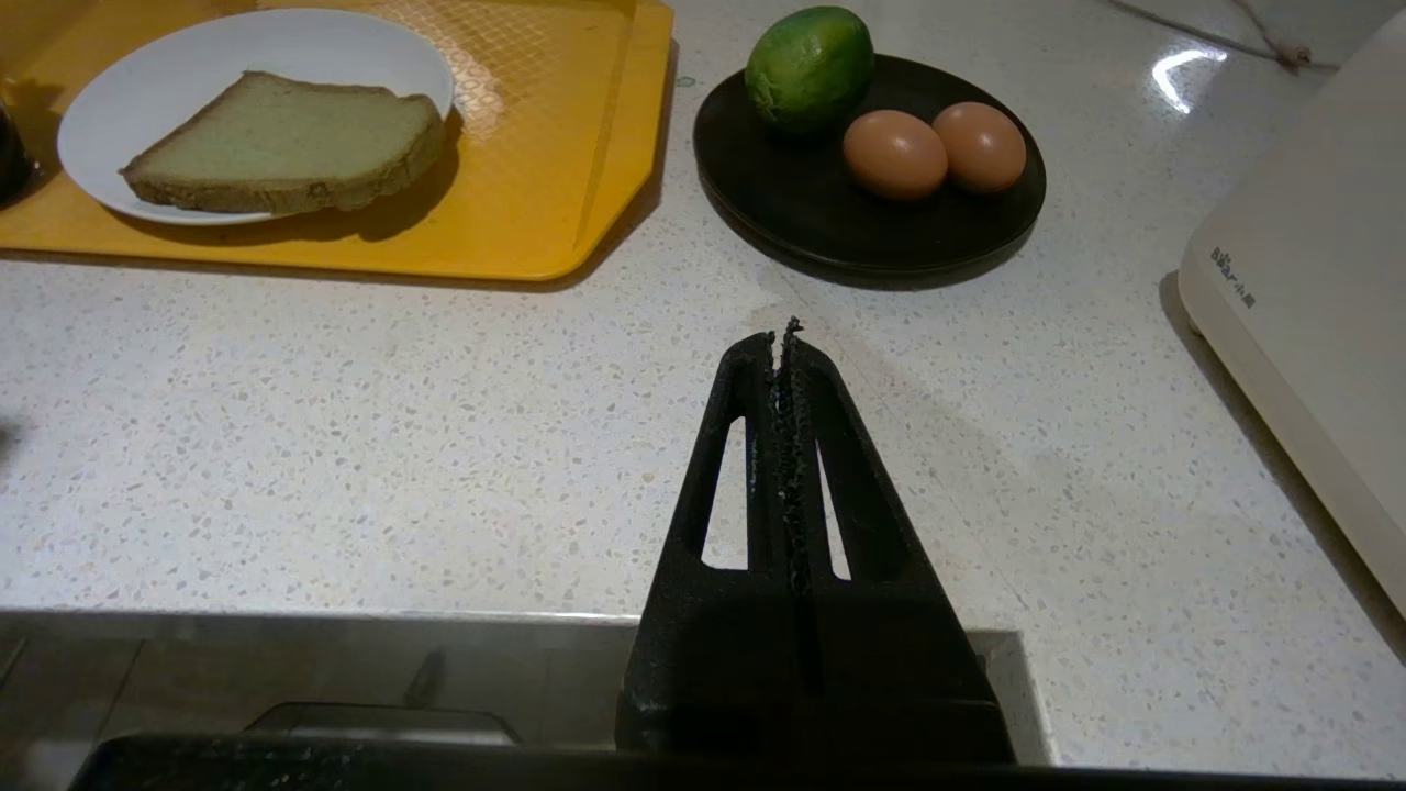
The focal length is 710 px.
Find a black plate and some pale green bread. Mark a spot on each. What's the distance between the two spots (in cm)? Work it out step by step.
Black plate: pixel (788, 199), depth ≈ 38.2 cm
Pale green bread: pixel (294, 146), depth ≈ 35.9 cm
Gap across the image ≈ 25.6 cm
Depth gap = 38.2 - 35.9 = 2.3 cm
Straight-line distance = sqrt(gap across the image^2 + depth gap^2) = sqrt(25.6^2 + 2.3^2) = 25.7 cm
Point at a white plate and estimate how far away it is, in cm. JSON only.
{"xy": [338, 47], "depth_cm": 44.0}
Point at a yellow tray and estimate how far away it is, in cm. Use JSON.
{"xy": [558, 62], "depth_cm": 46.7}
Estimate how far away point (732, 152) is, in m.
0.400
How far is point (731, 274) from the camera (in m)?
0.368
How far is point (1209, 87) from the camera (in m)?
0.503
